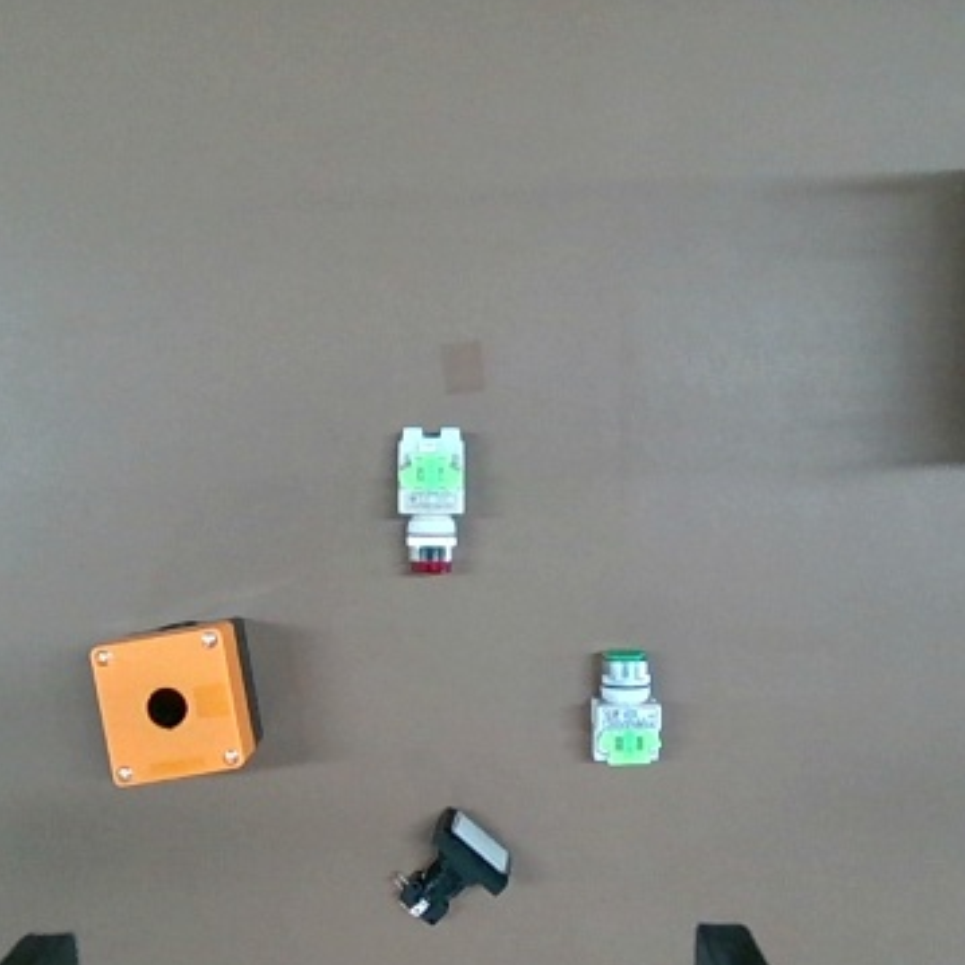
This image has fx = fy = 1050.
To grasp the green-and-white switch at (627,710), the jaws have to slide right.
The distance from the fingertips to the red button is 44 centimetres.
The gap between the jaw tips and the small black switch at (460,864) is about 44 centimetres.
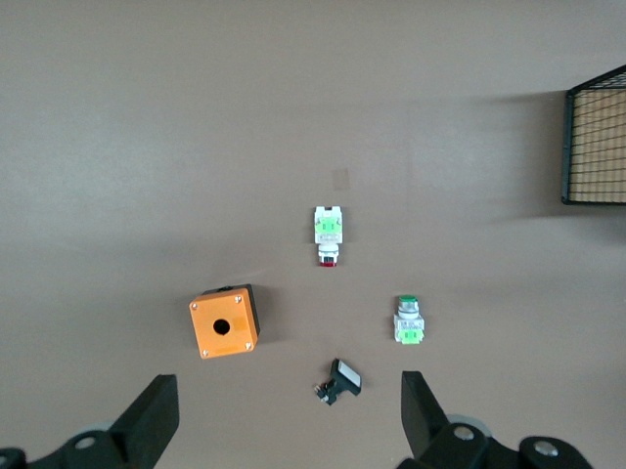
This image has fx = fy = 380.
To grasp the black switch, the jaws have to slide right.
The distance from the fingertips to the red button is 36 centimetres.
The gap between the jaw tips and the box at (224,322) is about 36 centimetres.
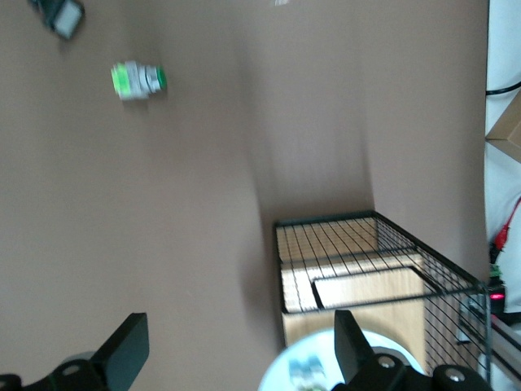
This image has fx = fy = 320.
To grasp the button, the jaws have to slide right.
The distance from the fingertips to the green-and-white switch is 37 centimetres.
